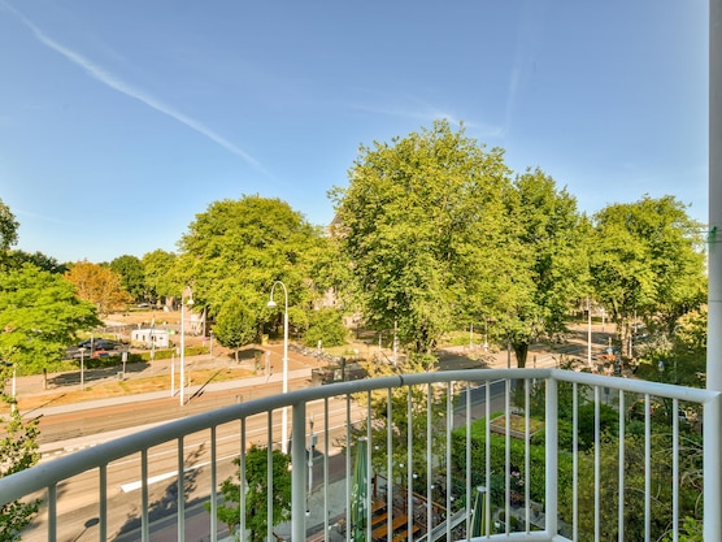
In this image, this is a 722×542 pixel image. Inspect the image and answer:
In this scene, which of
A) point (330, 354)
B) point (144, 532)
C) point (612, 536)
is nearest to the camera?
point (144, 532)

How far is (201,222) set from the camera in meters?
22.7

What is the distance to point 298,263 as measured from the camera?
22245mm

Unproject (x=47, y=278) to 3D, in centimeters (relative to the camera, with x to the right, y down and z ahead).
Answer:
(-1110, 27, 1423)

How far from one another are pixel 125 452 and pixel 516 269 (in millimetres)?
12356

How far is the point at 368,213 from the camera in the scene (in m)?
11.3

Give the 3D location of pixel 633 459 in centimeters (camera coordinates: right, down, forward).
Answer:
(369, 255, 558)

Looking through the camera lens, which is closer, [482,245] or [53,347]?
[482,245]

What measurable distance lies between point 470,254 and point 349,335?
1219 centimetres

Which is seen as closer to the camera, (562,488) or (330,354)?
(562,488)

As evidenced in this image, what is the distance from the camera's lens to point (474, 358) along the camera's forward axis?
21.3 metres

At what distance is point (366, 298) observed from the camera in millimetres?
10942

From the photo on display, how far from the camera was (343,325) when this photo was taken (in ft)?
67.9

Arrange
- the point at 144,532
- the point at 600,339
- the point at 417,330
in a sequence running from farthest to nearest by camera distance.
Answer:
the point at 600,339 → the point at 417,330 → the point at 144,532

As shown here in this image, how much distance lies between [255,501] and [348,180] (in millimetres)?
8948

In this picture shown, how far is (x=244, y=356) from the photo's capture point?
881 inches

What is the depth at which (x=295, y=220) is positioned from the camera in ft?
78.0

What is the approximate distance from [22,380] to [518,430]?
20.0 metres

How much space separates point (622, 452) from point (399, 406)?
5.03 m

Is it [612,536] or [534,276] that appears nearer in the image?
[612,536]

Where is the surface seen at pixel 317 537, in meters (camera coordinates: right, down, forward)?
(-0.41, 2.52, 3.85)

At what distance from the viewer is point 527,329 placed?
12.9 metres

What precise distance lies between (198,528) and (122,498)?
20.8ft
